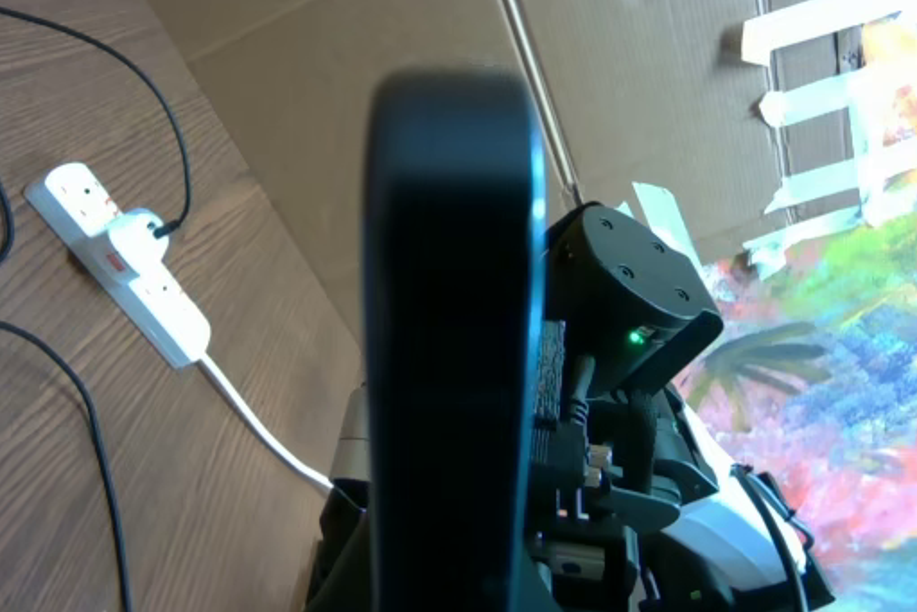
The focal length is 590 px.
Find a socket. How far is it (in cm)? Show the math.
Position in the image: (69, 196)
Opposite edges: (57, 168), (207, 340)
Span in the image = √((207 - 57)² + (340 - 168)²) = 228 px
Real span ≈ 20.0 cm
Distance from the camera = focal length · real span / span in the image = 590 · 20.0 / 228 = 51.8 cm
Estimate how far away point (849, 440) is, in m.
1.127
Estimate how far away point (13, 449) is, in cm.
39.4
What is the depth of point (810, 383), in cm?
106.7
